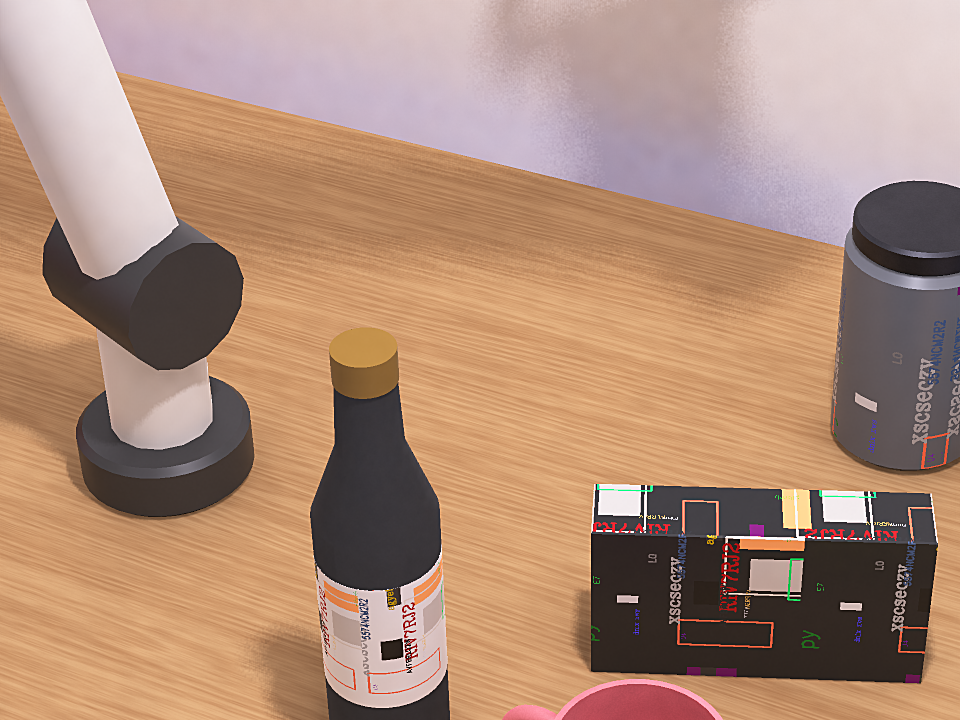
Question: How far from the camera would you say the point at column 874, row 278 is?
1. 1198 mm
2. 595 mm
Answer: 1

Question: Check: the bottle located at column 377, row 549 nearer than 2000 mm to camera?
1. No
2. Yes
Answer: 2

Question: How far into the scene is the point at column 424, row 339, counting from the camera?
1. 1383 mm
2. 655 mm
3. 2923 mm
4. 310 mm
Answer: 1

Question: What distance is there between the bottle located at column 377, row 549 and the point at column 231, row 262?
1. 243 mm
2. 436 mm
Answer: 1

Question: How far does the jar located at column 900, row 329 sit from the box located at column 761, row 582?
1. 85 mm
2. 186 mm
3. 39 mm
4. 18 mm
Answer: 2

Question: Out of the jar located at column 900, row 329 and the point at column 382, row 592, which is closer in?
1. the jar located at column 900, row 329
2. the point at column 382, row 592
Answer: 2

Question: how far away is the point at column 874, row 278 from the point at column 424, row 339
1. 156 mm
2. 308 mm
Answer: 2

